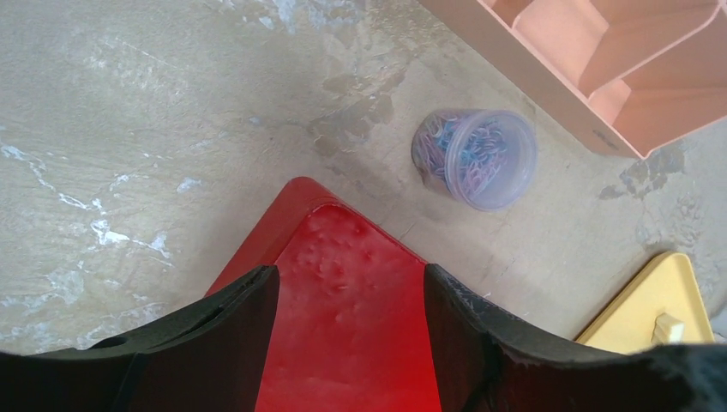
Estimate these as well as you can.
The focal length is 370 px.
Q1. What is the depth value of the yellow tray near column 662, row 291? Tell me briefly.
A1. 40cm from the camera.

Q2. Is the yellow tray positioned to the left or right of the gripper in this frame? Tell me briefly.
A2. Right for the yellow tray.

